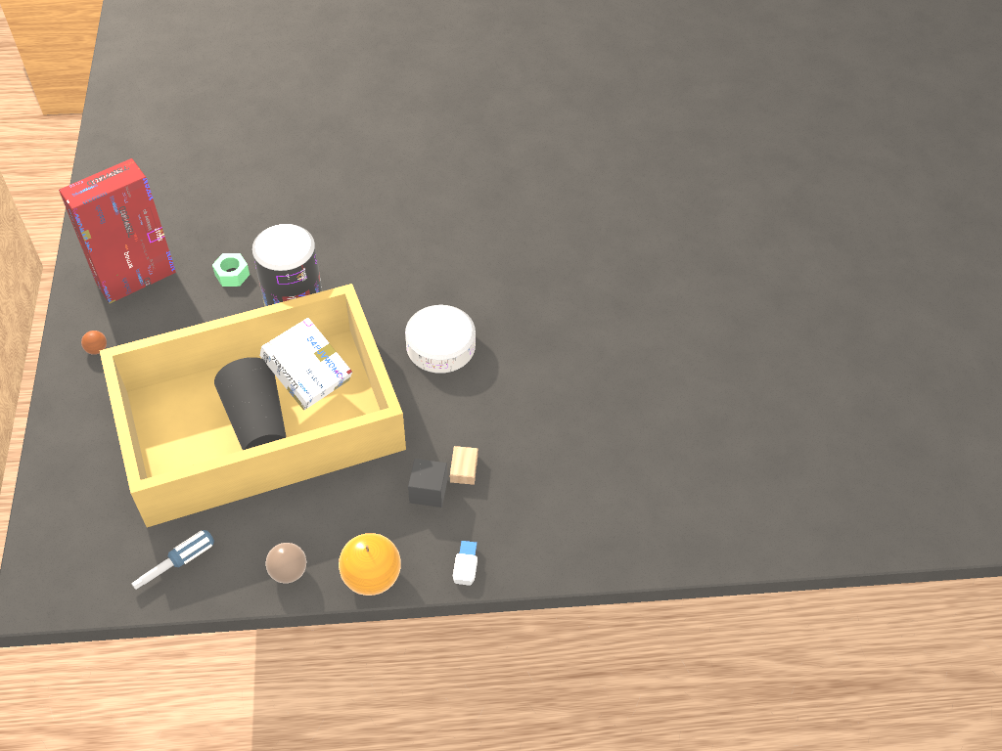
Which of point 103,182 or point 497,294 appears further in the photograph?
point 497,294

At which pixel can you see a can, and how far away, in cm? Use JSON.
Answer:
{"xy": [286, 263], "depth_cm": 138.4}

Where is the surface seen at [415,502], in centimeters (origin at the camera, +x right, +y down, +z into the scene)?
(-9.6, 14.2, 131.9)

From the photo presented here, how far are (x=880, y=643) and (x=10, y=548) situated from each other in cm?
139.5

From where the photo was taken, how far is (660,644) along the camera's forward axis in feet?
6.492

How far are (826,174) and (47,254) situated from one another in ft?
5.332

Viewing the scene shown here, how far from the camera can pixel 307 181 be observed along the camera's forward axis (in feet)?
5.306

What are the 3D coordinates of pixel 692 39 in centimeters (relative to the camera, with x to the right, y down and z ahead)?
(29.4, -51.7, 181.1)

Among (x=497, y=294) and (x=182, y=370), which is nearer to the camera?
(x=182, y=370)

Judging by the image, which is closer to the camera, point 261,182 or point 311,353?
point 311,353

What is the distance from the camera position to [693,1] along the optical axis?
6.124 ft

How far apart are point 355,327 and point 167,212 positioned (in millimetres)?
367

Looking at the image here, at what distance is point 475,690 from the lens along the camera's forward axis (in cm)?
192.6

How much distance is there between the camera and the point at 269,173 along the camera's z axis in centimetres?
162.5

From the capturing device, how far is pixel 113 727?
6.168ft

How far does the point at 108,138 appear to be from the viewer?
166.0 cm

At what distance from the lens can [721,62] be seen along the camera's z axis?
5.843ft

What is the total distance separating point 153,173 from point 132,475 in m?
0.541
